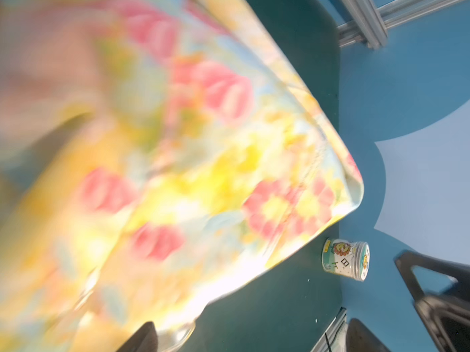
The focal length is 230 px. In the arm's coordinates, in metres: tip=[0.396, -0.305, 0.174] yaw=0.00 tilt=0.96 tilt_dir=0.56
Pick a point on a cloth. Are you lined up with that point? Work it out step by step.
Cloth: at (213, 157)
Where the gripper would land if lowered straight down: (157, 268)
Offset right in the picture ≈ 0.023 m
Offset up in the picture ≈ 0.067 m
Picture right, in the arm's axes = (cos(yaw), sin(yaw)) = (cos(0.00), sin(0.00)) = (1.000, 0.000)
Picture up, in the arm's axes = (-sin(yaw), cos(yaw)) = (0.000, 1.000)
Move = offset right × picture right + offset up × picture up = 0.023 × (1.000, 0.000) + 0.067 × (0.000, 1.000) = (0.023, 0.067) m
Goal = tip + move = (0.396, -0.305) + (0.023, 0.067) = (0.419, -0.238) m
Distance to move = √(0.023² + 0.067²) = 0.071 m
Lined up (within 0.02 m)? 0.071 ≥ 0.02, so no
